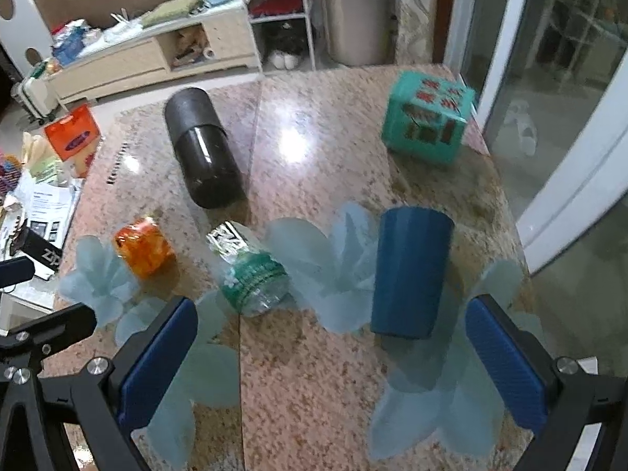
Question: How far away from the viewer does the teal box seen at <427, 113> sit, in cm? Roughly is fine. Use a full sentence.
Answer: The teal box seen at <427, 113> has a depth from the camera of 32 cm.

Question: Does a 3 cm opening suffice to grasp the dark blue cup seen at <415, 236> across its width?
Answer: no

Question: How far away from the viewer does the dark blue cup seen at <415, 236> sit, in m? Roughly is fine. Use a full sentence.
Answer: The distance from the camera to the dark blue cup seen at <415, 236> is 0.28 m.

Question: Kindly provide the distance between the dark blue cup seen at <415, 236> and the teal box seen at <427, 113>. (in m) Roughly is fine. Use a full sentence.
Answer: In the real scene, the dark blue cup seen at <415, 236> and the teal box seen at <427, 113> are separated by 0.14 m, point to point.

